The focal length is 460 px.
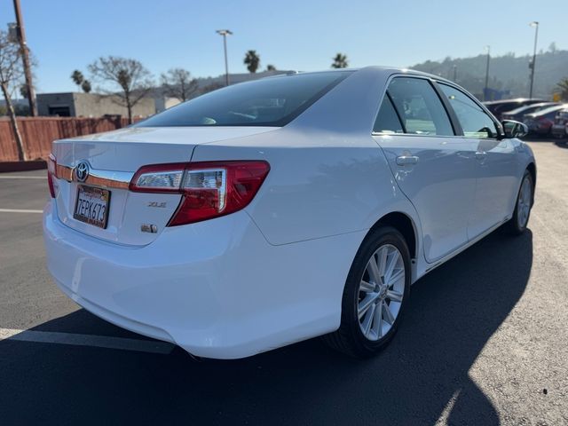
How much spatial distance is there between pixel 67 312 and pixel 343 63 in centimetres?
5141

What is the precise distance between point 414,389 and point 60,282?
2.01 m

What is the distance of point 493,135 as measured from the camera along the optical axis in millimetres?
4277

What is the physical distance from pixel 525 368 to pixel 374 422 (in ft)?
3.41

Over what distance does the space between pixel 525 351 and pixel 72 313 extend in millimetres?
3130

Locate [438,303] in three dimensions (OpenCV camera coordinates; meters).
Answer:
(1.19, 0.69, 3.51)

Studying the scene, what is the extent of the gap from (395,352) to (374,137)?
1.32m

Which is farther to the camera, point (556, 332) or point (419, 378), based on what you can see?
point (556, 332)

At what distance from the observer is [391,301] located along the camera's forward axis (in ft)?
9.53

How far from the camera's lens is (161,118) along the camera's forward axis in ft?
10.3

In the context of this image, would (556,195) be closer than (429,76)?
No

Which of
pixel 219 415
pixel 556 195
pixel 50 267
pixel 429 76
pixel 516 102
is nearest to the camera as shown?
pixel 219 415

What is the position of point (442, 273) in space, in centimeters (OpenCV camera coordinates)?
(143, 55, 414)

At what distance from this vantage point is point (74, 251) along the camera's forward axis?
232 cm

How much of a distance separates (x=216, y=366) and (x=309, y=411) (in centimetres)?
68

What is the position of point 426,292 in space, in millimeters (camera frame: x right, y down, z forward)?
(1156, 645, 3715)

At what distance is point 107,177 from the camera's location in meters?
2.16

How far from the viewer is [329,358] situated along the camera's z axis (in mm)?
2760

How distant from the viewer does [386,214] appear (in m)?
2.58

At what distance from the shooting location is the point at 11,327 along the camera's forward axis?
10.6 feet

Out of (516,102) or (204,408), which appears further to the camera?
(516,102)

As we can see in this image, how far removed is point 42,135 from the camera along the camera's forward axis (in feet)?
61.8

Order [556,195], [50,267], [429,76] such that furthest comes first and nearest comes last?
1. [556,195]
2. [429,76]
3. [50,267]
